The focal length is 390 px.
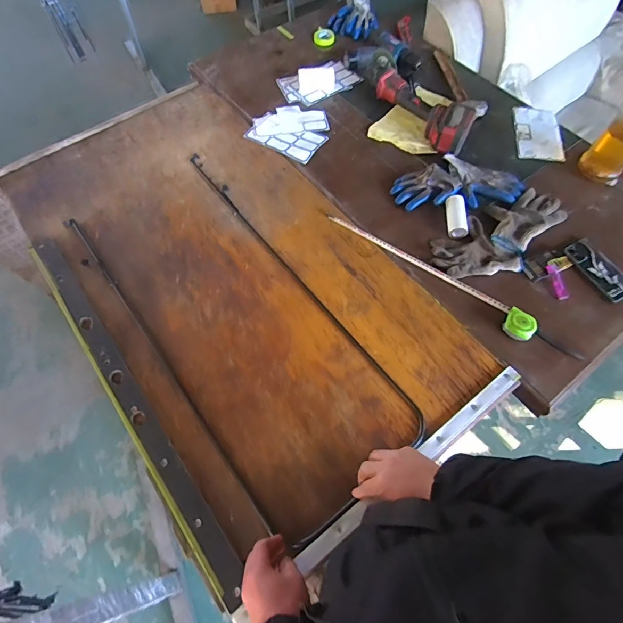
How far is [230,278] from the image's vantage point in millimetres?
879

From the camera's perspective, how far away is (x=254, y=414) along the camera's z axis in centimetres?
74.5

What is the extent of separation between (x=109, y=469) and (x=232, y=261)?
1.009m

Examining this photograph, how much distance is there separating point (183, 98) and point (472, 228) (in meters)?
0.911

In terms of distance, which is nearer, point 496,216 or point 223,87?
point 496,216

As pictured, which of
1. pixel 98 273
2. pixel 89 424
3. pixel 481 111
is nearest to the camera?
pixel 98 273

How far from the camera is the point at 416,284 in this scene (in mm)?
854

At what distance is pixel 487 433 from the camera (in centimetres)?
143.0

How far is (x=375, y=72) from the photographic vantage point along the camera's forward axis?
1138mm

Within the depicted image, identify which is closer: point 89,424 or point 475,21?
point 475,21

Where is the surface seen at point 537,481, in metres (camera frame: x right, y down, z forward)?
(0.269, 0.202, 0.467)

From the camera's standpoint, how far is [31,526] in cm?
133.0

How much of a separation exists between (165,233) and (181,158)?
0.806 ft

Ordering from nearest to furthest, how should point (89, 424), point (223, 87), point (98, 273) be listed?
1. point (98, 273)
2. point (223, 87)
3. point (89, 424)

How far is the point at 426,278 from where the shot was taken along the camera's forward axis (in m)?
0.858

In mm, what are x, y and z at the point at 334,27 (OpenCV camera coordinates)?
(75, -942, 1301)

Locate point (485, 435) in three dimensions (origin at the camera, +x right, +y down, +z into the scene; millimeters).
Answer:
(631, 449, 1425)

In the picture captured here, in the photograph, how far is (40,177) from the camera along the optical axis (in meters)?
1.021

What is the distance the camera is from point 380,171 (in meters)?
1.000

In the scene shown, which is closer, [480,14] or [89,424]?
[480,14]

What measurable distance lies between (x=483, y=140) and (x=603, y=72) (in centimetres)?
113.3

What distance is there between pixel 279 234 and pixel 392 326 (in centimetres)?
34.3

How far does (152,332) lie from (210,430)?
0.252m
